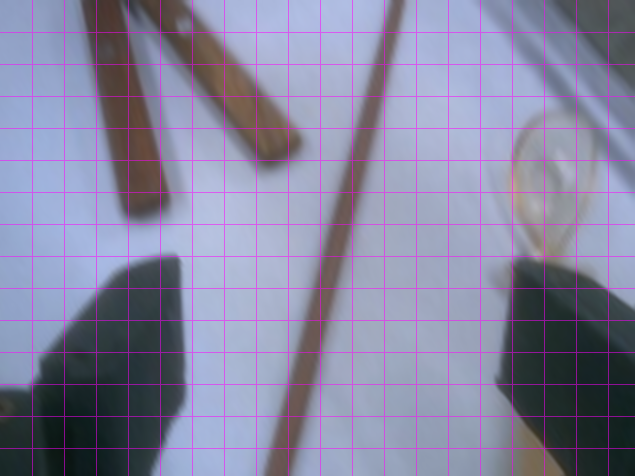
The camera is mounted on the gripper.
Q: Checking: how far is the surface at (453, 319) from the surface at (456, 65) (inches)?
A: ~3.8 inches.
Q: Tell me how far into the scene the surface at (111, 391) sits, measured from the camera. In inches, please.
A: ~2.6 inches.
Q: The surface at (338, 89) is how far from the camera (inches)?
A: ~8.5 inches.
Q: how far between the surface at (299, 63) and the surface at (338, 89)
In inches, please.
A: ~0.7 inches.
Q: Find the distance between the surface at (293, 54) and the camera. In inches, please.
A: ~8.7 inches.
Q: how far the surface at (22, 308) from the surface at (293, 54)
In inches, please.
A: ~5.2 inches.
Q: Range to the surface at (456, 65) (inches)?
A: ~8.7 inches.
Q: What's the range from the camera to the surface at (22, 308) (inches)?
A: ~7.2 inches.
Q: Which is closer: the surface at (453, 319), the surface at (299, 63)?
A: The surface at (453, 319).
